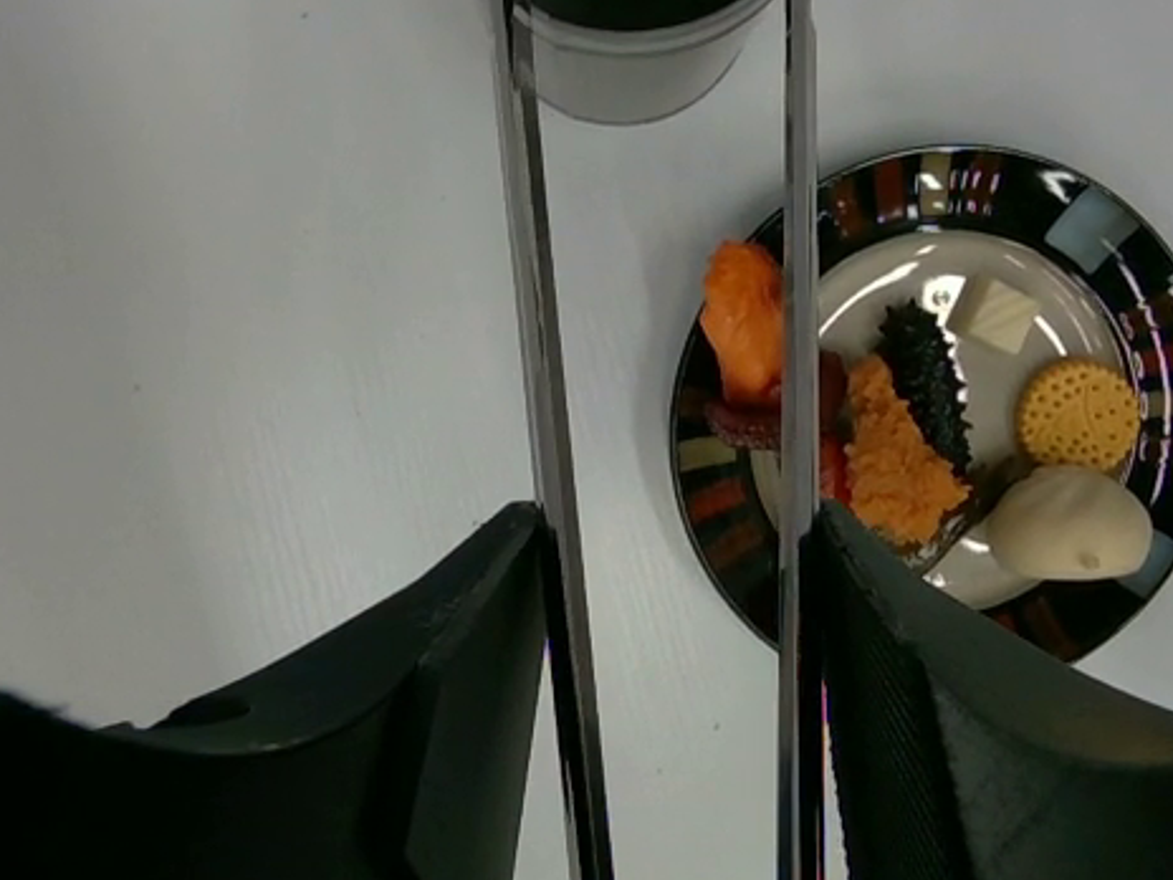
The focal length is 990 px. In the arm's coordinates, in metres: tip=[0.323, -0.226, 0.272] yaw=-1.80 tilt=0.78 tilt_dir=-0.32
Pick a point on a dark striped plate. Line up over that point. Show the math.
Dark striped plate: at (1027, 201)
Spot straight below the gripper: (625, 389)
Offset right in the image: about 0.157 m
Offset up in the image: about 0.075 m
Image right, in the arm's axes = (cos(yaw), sin(yaw)) = (cos(-1.80), sin(-1.80)) = (-0.227, -0.974)
Image up, in the arm's axes = (-sin(yaw), cos(yaw)) = (0.974, -0.227)
Move = offset right * image right + offset up * image up = 0.157 * (-0.227, -0.974) + 0.075 * (0.974, -0.227) = (0.037, -0.170) m
New position = tip + move = (0.323, -0.226) + (0.037, -0.170) = (0.360, -0.396) m
Length of the move = sqrt(0.037^2 + (-0.170)^2) = 0.174 m
Already lined up (within 0.02 m)? 0.174 >= 0.02, so no
